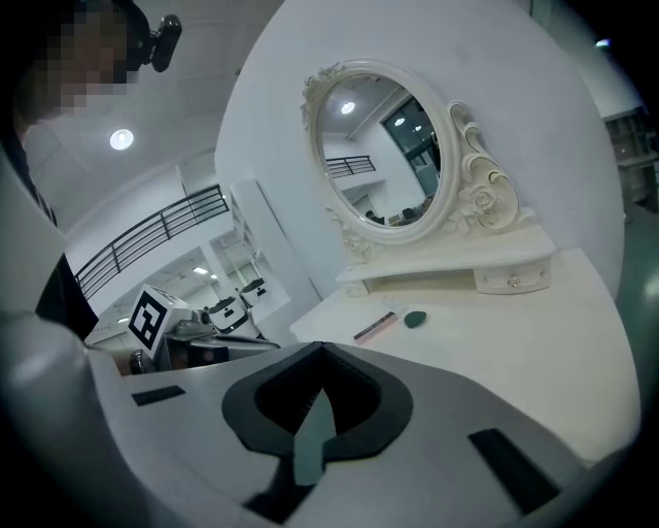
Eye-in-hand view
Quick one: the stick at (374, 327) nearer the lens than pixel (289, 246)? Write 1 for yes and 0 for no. 1
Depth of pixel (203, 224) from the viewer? about 2.843 metres
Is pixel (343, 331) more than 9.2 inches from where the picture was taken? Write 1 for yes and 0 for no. 1
